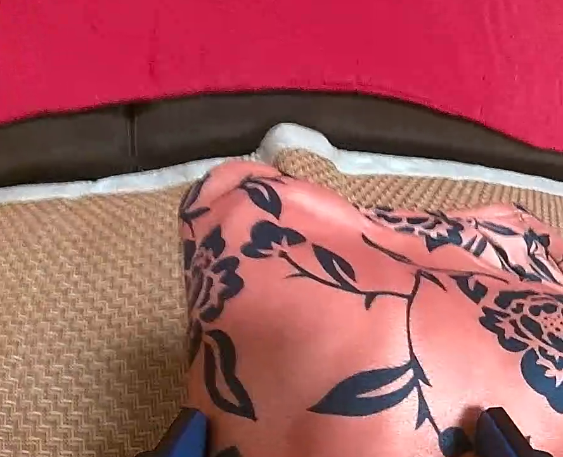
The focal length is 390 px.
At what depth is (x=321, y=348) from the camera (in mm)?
103

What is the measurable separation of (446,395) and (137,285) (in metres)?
0.188

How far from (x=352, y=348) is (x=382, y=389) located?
0.014 metres

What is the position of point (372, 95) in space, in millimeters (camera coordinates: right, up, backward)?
(90, 143, -390)

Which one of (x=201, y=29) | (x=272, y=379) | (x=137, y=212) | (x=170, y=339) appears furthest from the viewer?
(x=201, y=29)

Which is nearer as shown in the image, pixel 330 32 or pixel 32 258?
pixel 32 258

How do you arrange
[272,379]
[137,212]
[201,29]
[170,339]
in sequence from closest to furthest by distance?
[272,379] < [170,339] < [137,212] < [201,29]

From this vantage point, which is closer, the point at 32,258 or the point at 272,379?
the point at 272,379

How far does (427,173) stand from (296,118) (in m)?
0.141

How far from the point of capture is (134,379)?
183 millimetres

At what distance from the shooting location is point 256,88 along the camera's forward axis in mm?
367

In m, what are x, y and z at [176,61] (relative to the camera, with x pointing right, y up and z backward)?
(-0.103, 0.163, -0.344)

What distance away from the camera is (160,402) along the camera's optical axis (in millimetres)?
176

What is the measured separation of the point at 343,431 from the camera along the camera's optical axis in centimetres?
8.7

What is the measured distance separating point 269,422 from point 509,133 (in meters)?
0.474

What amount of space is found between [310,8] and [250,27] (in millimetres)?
63

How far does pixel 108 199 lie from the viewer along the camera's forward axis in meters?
0.286

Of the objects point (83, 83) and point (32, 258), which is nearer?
point (32, 258)

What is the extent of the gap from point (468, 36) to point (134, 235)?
0.411 metres

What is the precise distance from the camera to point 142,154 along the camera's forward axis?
37.7cm

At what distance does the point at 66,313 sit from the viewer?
0.682ft

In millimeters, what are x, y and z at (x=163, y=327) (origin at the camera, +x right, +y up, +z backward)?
(-67, -53, -208)

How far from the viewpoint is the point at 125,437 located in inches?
6.30
